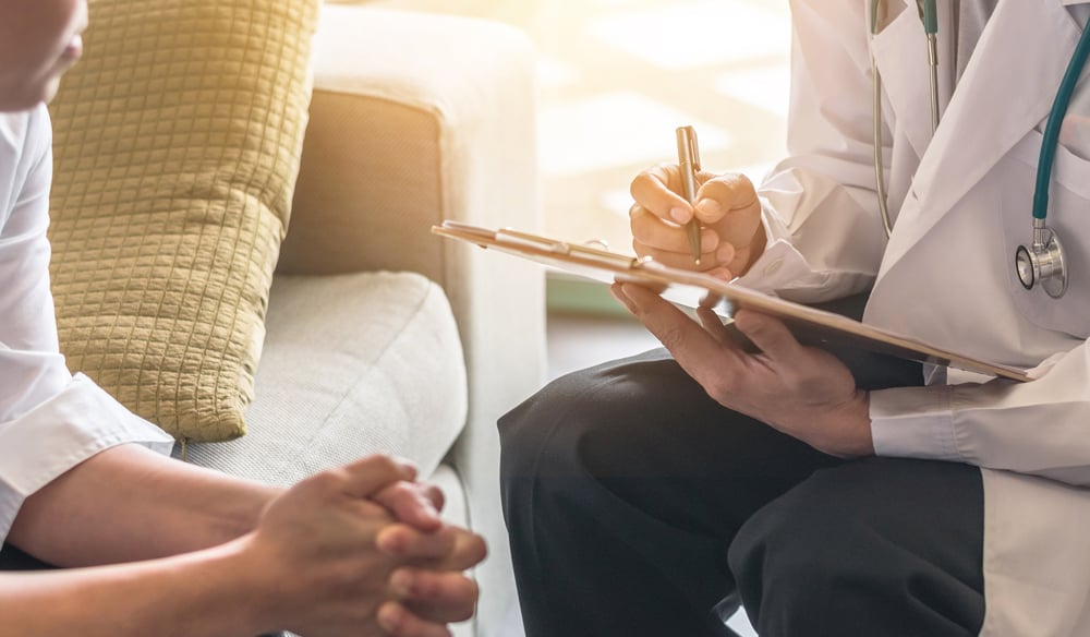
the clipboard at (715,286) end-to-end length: 12.6 inches
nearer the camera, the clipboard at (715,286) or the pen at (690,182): The clipboard
